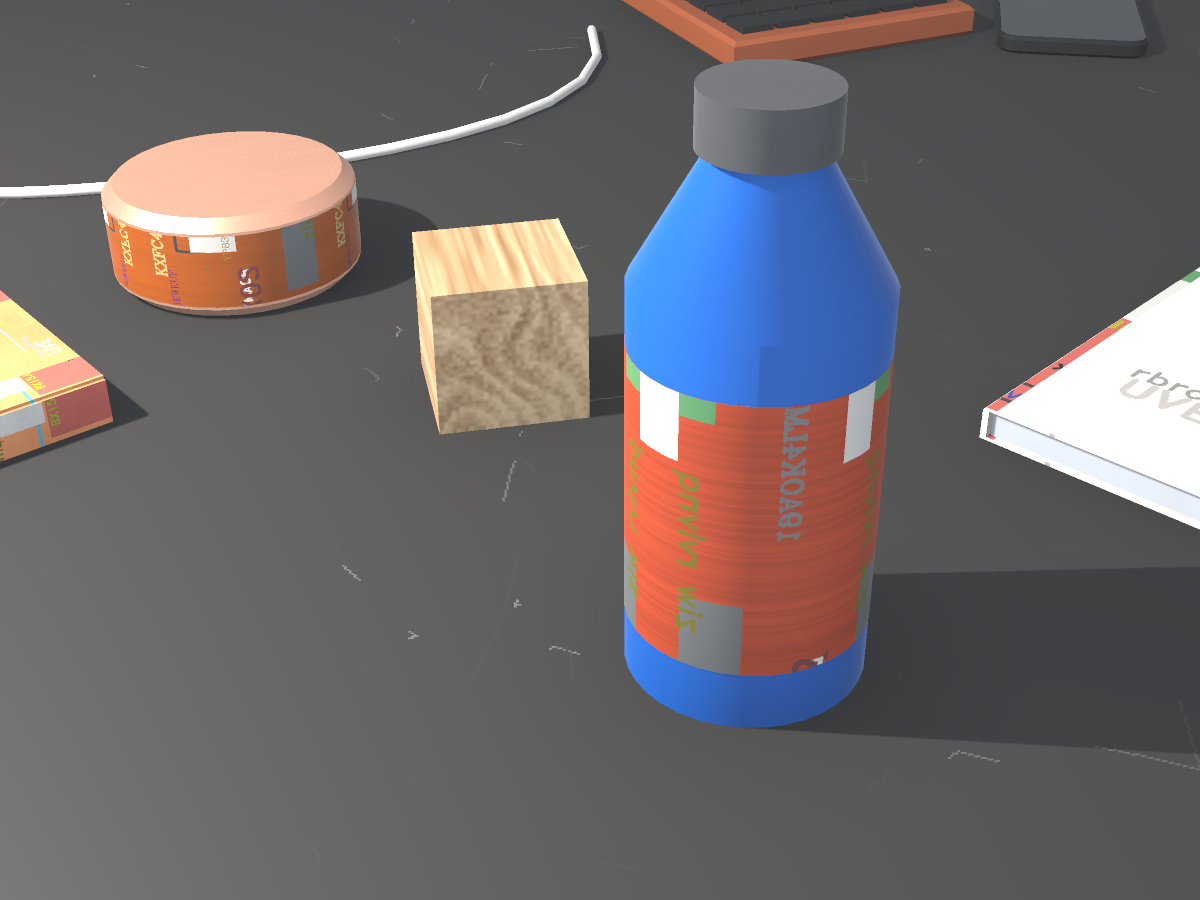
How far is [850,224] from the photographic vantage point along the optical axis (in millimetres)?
328

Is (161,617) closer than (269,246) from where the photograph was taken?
Yes

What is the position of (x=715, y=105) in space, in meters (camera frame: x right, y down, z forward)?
(0.022, -0.066, 0.316)

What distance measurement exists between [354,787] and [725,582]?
0.091m

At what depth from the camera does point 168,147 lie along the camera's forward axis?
58.2 centimetres

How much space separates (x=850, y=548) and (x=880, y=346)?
47mm

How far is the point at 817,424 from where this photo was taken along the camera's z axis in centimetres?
33.3

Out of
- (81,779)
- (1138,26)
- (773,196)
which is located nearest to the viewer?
(773,196)

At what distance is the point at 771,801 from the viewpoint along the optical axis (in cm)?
35.2

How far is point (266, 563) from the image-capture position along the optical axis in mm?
428

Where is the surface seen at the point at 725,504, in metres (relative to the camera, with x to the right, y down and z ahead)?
(0.026, 0.011, 0.342)

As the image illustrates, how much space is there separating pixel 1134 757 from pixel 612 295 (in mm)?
256

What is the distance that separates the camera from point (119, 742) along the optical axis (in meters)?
0.370

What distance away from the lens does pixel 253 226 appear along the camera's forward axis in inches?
20.91

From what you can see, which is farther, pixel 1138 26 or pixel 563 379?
pixel 1138 26

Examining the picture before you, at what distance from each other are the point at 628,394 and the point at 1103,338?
0.710 feet

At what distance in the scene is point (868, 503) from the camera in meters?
0.355

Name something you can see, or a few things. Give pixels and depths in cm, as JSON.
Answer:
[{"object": "cube", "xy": [502, 325], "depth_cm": 46.8}]
